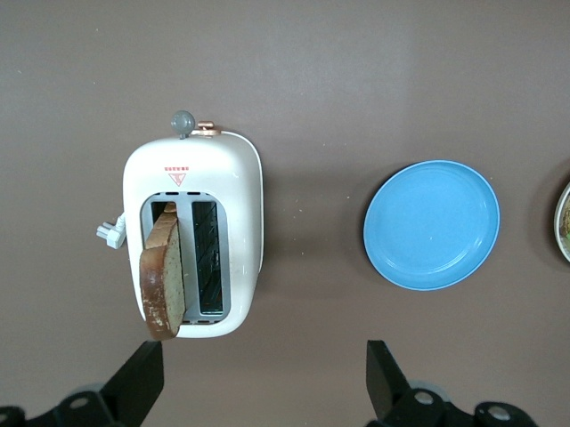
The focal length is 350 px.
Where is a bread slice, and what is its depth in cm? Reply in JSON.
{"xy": [161, 262], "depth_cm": 30.0}
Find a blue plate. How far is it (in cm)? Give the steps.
Position in the image: (432, 218)
Edge pixels: (364, 225), (499, 225)
Size in pixels = 499 - 364 = 135 px
Physical size ≈ 19.7 cm
Depth = focal length × physical size / size in pixels = 350 × 19.7 / 135 = 51.1 cm
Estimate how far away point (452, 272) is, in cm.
53.1
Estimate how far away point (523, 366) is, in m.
0.591
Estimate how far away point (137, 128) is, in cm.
48.6
